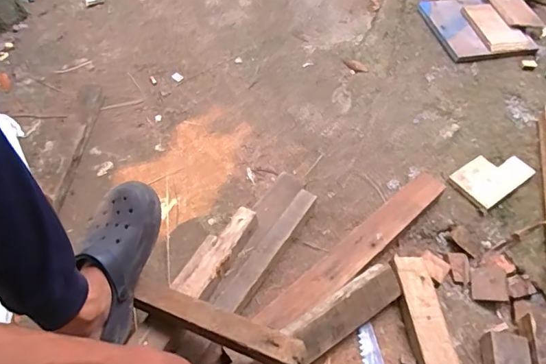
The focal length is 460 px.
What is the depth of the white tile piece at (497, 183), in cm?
104.5
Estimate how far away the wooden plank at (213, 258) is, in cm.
86.5
